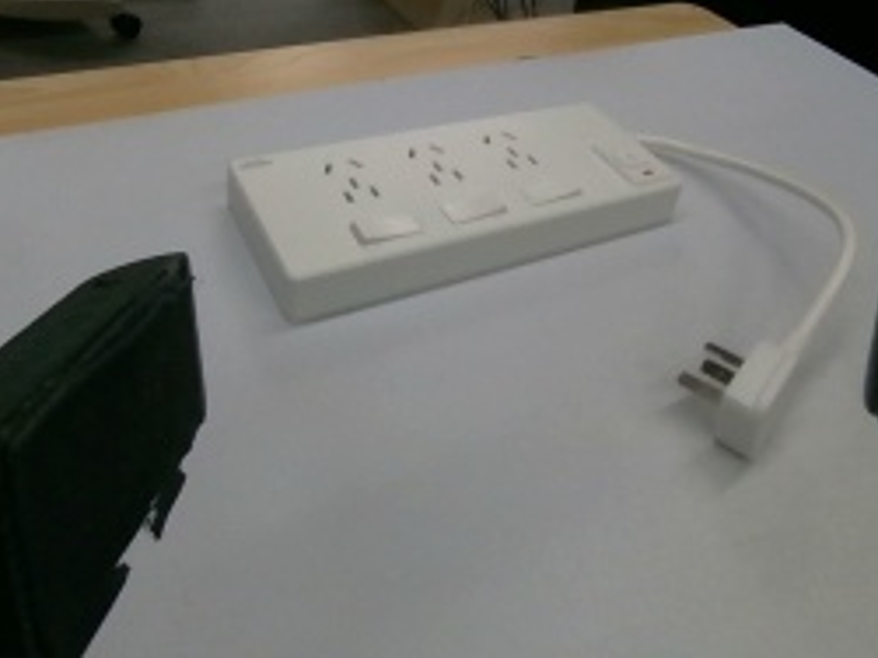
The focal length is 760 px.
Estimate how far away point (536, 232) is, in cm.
35.5
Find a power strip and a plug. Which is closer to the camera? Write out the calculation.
Power strip: pixel (386, 215), depth ≈ 33.5 cm
Plug: pixel (739, 383), depth ≈ 27.6 cm
Comparison: 27.6 < 33.5
Closer: plug
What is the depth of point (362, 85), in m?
0.47
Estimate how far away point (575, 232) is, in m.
0.37
